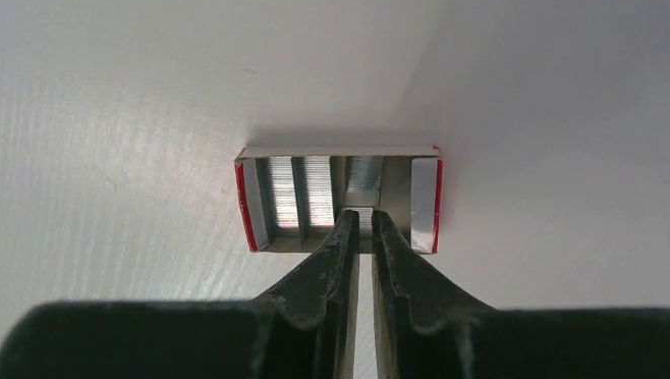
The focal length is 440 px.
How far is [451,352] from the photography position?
0.037 meters

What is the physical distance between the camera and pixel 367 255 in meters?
0.166

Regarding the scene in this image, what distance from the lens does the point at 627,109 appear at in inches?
5.07

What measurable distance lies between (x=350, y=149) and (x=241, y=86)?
0.134 ft

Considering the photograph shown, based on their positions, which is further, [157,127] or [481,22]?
[157,127]

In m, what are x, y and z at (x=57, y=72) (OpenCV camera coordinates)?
(-0.092, -0.039, 0.150)

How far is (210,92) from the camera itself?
5.72 inches

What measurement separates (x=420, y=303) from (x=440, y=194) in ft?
0.269

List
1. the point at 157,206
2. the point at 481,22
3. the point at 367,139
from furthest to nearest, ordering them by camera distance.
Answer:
1. the point at 157,206
2. the point at 367,139
3. the point at 481,22

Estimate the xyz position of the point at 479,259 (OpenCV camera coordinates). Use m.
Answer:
(0.054, 0.026, 0.162)

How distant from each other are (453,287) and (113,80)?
0.128 meters

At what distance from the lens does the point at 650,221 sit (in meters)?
0.146

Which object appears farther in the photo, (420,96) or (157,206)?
(157,206)

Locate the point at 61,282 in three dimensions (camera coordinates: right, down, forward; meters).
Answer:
(-0.115, 0.039, 0.196)

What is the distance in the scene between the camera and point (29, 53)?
0.485 feet

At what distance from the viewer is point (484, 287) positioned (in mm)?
168

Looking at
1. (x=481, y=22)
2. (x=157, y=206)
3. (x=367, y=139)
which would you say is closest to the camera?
(x=481, y=22)

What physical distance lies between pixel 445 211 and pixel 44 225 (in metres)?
0.156

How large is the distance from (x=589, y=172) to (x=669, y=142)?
1.03 inches

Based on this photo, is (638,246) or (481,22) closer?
(481,22)

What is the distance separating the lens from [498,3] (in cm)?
12.0

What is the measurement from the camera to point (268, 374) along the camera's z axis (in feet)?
0.117

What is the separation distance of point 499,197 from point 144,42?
0.419 ft
